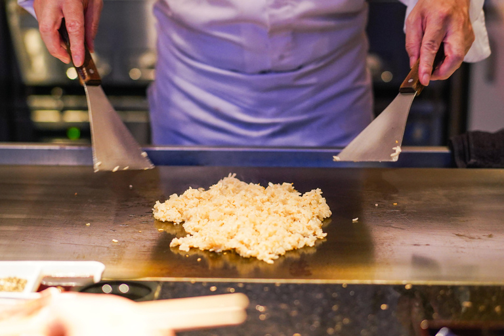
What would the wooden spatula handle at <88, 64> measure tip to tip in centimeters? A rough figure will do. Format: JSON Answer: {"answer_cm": 10}
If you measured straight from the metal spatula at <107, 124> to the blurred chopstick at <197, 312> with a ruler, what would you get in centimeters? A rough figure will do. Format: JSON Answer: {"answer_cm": 35}
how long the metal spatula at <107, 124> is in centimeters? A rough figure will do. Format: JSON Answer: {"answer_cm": 21}
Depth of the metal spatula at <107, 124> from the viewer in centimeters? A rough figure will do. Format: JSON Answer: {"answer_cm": 96}
